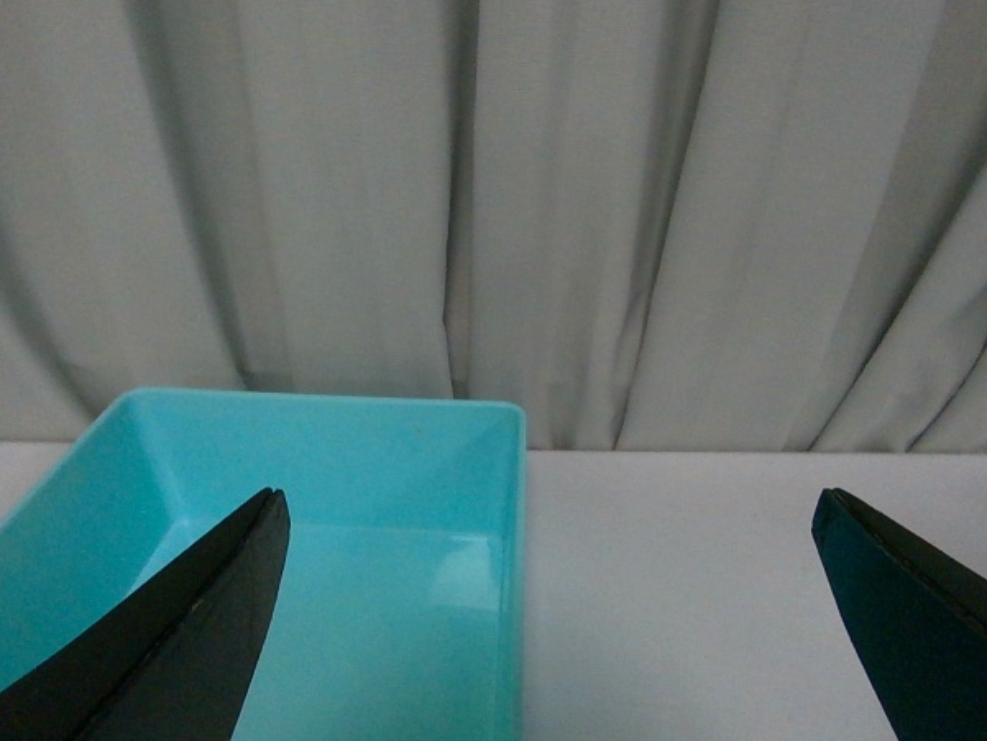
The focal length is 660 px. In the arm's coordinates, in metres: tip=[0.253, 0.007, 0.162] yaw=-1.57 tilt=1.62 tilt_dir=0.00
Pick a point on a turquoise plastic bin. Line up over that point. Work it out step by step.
Turquoise plastic bin: at (393, 643)
Going straight down, the gripper lands: below the image
Error right in the image ≈ -0.053 m
Error up in the image ≈ 0.171 m
Image right, in the arm's axes = (cos(yaw), sin(yaw)) = (cos(-1.57), sin(-1.57)) = (0.001, -1.000)
Image up, in the arm's axes = (-sin(yaw), cos(yaw)) = (1.000, 0.001)
Move = error right · image right + error up · image up = -0.053 · (0.001, -1.000) + 0.171 · (1.000, 0.001) = (0.171, 0.053) m
Goal = tip + move = (0.253, 0.007) + (0.171, 0.053) = (0.424, 0.060) m
Distance to move = √(0.171² + 0.053²) = 0.179 m
Lined up to begin with (within 0.02 m)? 0.179 ≥ 0.02, so no
